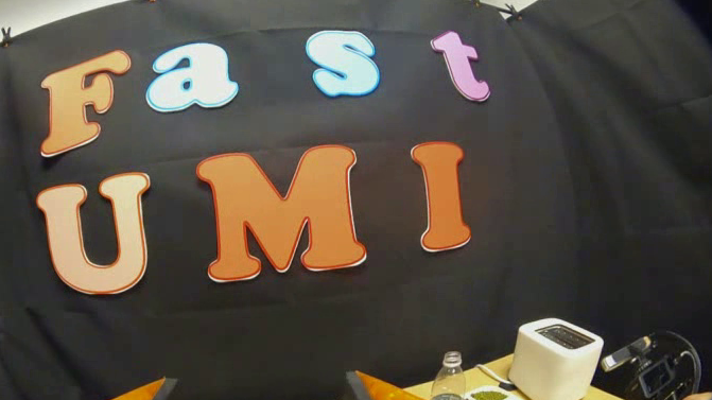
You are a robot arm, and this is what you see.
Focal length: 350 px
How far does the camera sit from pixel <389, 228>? Approx. 75.7 cm.
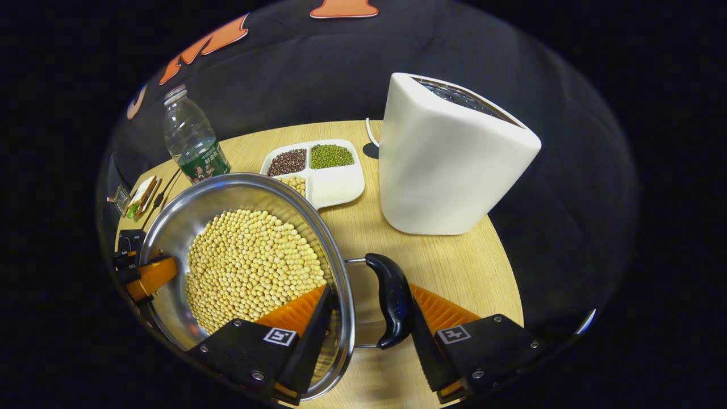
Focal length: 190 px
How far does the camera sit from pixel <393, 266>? Approx. 13.2 cm.
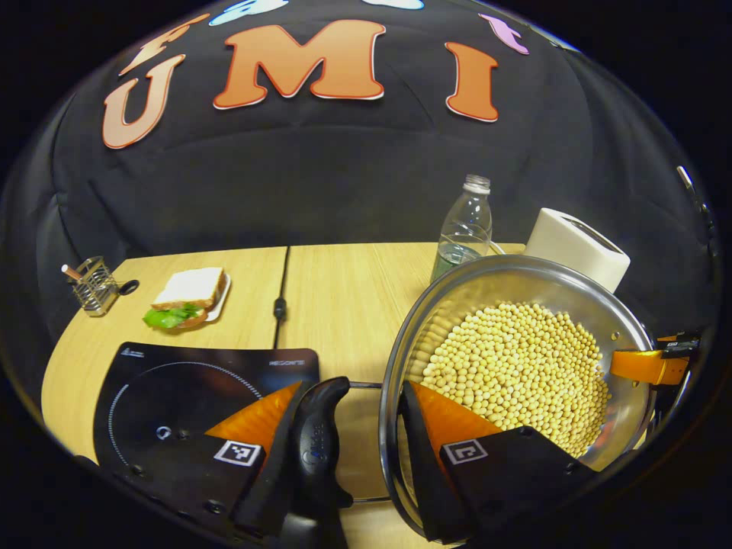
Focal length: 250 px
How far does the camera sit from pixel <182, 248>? Approx. 47.9 cm.
